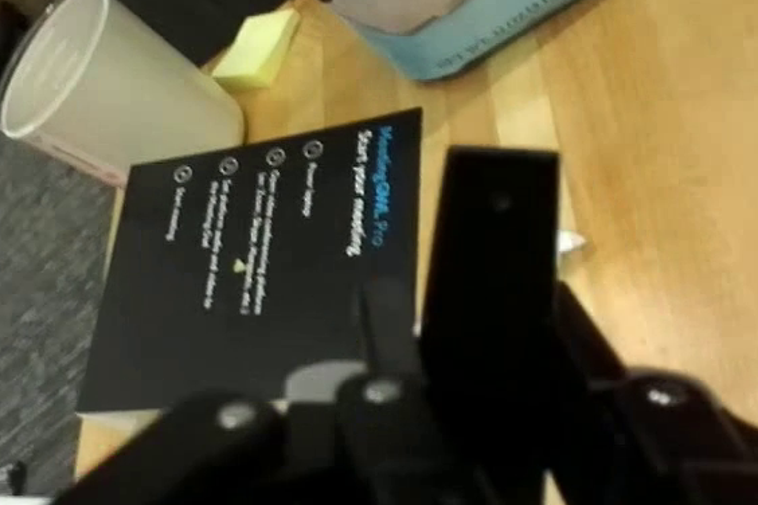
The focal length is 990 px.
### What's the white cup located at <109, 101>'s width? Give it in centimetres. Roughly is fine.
9 centimetres

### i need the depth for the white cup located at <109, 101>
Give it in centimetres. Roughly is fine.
54 centimetres

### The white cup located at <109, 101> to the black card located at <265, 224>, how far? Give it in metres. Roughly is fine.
0.12 metres

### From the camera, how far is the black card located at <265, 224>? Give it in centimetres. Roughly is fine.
50 centimetres

